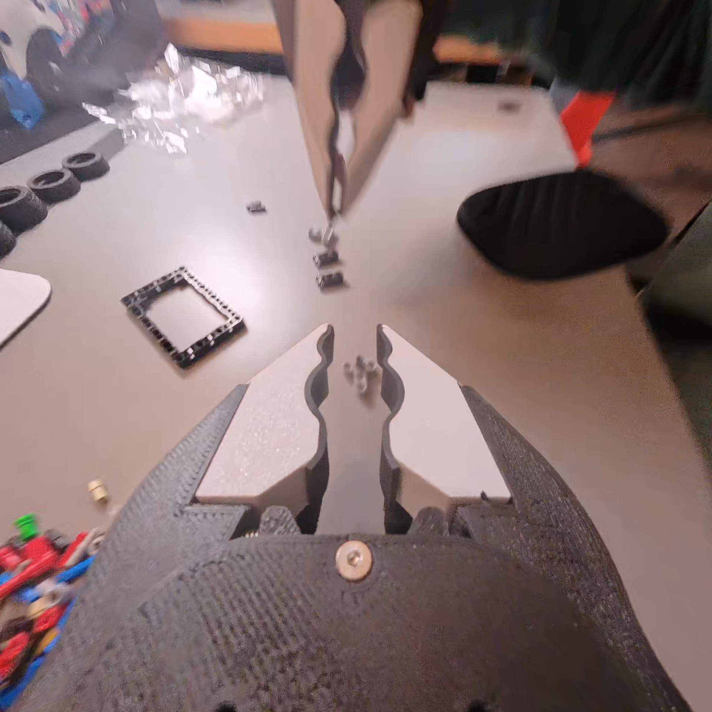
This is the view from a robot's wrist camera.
Of the pair the plastic bag near 181,104 and the spot at pixel 85,470, the one farther out is the plastic bag near 181,104.
The camera sees the spot at pixel 280,539 at a depth of 5.3 centimetres.
Checking the spot at pixel 240,216 against the spot at pixel 708,253, the one with less depth is the spot at pixel 708,253.
